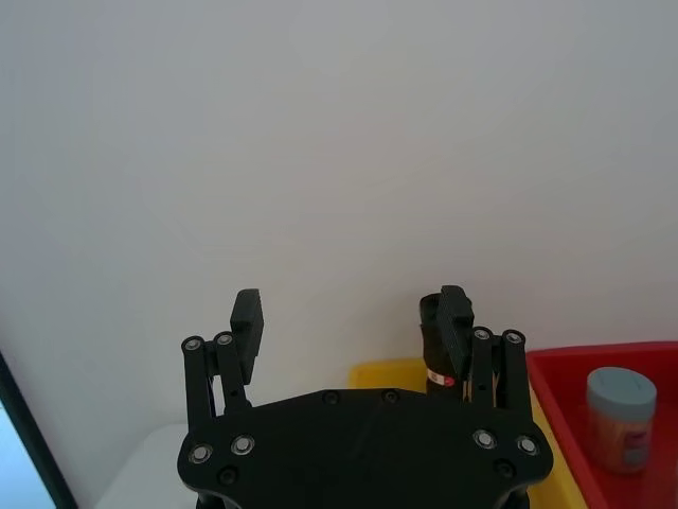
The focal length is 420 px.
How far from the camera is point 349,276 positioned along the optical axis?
420 millimetres

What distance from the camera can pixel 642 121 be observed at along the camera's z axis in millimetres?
356

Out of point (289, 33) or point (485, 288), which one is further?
point (485, 288)

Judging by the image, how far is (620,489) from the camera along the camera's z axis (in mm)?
359

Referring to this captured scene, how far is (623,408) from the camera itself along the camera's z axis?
347mm

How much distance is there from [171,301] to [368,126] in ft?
0.895

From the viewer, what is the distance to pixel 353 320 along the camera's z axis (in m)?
0.436

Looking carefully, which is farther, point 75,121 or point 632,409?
point 75,121

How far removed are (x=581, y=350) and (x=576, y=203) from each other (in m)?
0.153

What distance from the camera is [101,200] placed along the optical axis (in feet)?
1.359

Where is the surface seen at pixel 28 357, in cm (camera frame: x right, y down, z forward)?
(-36.3, 12.0, 48.4)

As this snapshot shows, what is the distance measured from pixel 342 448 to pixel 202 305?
36.9 cm

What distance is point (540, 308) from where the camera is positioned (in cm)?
41.8

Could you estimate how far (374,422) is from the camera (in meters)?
0.109

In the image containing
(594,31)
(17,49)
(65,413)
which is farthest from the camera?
(65,413)

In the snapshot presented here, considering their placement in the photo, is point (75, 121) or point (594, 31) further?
point (75, 121)

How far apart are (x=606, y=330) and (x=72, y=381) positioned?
59.3cm

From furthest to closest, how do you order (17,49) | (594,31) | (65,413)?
(65,413), (17,49), (594,31)

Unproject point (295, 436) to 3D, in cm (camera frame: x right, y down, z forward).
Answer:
(-1.1, 4.6, 10.7)

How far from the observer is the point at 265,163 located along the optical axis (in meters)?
0.390

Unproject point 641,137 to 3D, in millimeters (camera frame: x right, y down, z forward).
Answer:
(265, -104, 360)

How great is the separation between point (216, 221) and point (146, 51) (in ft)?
0.529

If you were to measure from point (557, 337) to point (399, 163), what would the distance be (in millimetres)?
243
